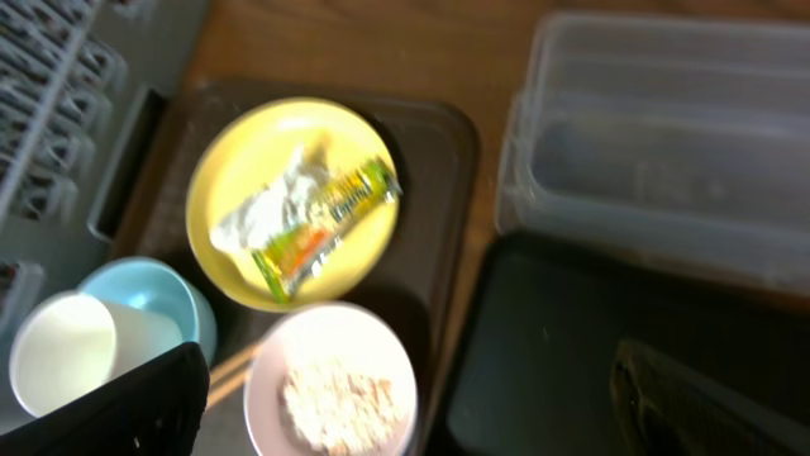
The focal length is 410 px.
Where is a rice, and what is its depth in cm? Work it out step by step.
Location: (344, 413)
Edges: (292, 421), (393, 394)
Size in the image = sqrt((393 - 292)**2 + (421 - 394)**2) = 105 px
True size ~ 8.1 cm
Distance = focal length * true size / size in the image = 410 * 8.1 / 105 = 31.6 cm
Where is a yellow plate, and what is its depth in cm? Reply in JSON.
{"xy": [248, 153], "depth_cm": 37.2}
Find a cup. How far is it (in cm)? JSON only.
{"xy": [85, 340], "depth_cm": 27.1}
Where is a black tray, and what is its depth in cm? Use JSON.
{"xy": [425, 131], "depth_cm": 36.7}
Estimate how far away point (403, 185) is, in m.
0.356
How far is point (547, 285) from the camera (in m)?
0.319
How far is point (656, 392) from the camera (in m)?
0.074
